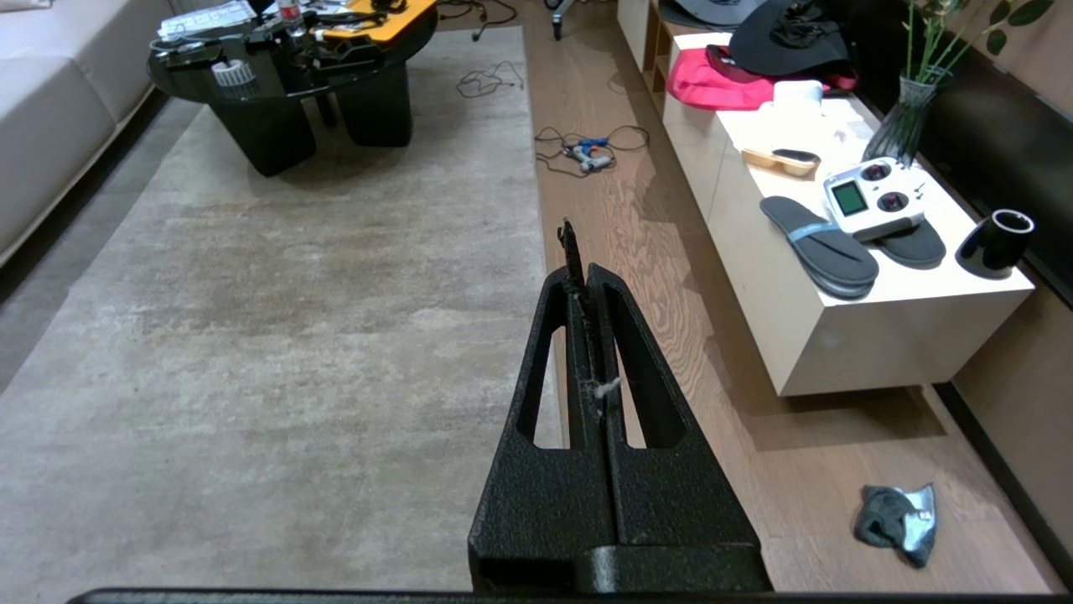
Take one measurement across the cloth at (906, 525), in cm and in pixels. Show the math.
True size ≈ 14.3 cm
Endpoints: (855, 525), (935, 525)
Size in pixels = 935 - 855 = 80 px
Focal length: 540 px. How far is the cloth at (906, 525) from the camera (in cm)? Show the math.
Depth = focal length * true size / size in pixels = 540 * 14.3 / 80 = 96.5 cm
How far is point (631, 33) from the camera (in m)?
2.31
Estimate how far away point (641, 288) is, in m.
1.50
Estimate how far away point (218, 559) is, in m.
1.07
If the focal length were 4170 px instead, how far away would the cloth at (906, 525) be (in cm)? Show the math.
Depth = focal length * true size / size in pixels = 4170 * 14.3 / 80 = 745.4 cm
